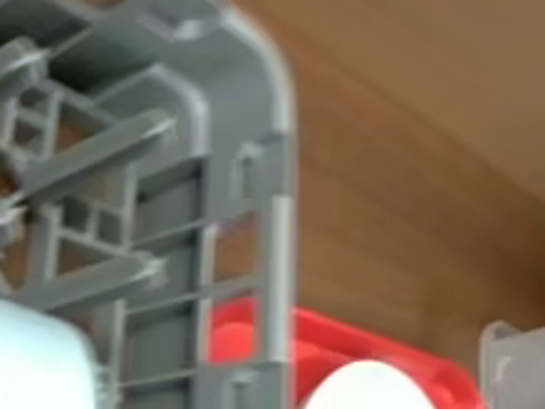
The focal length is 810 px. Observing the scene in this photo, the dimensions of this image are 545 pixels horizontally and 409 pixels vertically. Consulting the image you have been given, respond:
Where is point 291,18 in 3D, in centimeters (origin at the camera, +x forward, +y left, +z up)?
(53.9, -1.4, 12.1)

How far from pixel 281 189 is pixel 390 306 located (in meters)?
0.250

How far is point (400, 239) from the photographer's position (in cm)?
57.7

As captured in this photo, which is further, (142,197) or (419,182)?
(419,182)

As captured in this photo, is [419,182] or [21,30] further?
[419,182]

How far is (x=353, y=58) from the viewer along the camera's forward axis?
1.906 ft

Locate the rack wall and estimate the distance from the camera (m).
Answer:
(239, 407), 0.286 m

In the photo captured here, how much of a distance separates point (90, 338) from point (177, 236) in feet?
0.193

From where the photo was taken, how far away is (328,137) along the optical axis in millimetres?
541

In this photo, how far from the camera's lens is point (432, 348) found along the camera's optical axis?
573 millimetres

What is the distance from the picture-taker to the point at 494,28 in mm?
553

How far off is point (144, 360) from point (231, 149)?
0.304 feet

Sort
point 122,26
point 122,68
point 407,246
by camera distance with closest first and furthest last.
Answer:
1. point 122,26
2. point 122,68
3. point 407,246

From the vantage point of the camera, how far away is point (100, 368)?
0.336 m

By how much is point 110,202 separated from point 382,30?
26.9 cm

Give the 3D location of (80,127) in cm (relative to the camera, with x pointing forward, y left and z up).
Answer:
(36.5, 8.3, 3.3)

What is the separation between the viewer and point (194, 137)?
1.143 ft

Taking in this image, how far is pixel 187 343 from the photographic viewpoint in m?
0.314
